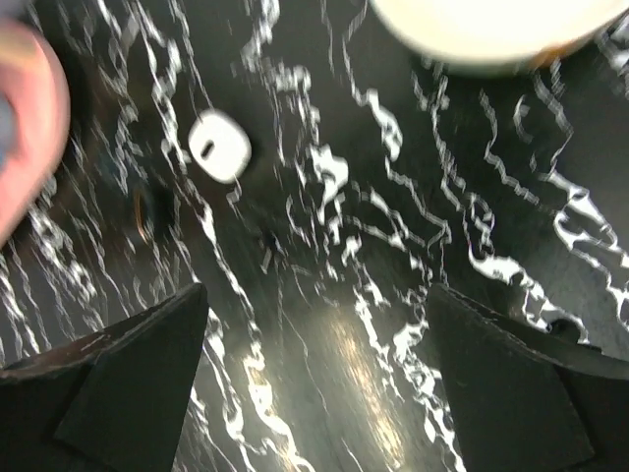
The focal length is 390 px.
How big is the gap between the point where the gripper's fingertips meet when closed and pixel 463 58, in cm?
14.1

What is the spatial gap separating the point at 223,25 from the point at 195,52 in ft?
0.121

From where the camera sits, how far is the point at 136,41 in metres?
0.378

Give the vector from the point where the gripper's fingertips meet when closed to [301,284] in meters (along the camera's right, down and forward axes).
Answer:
(-0.012, 0.017, 0.165)

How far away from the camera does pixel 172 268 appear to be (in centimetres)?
36.9

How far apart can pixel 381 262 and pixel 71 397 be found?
0.779 feet

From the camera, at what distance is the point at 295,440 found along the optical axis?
322 millimetres

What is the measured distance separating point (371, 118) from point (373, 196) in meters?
0.058

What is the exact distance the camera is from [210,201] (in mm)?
348

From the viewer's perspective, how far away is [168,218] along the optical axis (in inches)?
14.49

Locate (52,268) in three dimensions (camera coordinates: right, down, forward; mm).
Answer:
(-308, 33, 441)

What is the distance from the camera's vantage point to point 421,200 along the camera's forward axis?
0.902 ft

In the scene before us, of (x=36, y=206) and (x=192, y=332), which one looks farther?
(x=36, y=206)

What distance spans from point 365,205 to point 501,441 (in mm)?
217

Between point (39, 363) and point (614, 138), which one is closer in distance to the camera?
point (39, 363)

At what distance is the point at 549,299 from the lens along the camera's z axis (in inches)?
9.64

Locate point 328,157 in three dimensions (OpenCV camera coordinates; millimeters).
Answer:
(8, -64, 301)

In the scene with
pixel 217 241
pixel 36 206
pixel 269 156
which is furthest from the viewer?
pixel 36 206

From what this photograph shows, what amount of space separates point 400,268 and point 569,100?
151 mm

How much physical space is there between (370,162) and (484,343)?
0.690 feet

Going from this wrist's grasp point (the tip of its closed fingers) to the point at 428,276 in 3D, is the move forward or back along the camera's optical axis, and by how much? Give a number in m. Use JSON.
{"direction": "forward", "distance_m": 0.125}

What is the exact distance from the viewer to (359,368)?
11.71 inches

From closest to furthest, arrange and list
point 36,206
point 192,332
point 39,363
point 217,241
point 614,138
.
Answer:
point 39,363, point 192,332, point 614,138, point 217,241, point 36,206

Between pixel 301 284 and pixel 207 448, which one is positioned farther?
pixel 207 448

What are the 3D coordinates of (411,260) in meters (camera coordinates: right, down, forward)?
(0.067, 0.014, 0.279)

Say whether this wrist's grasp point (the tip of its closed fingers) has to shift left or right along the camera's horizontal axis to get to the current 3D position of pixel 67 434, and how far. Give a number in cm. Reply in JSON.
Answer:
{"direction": "left", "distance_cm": 4.3}

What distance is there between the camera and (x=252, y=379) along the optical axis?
337 mm
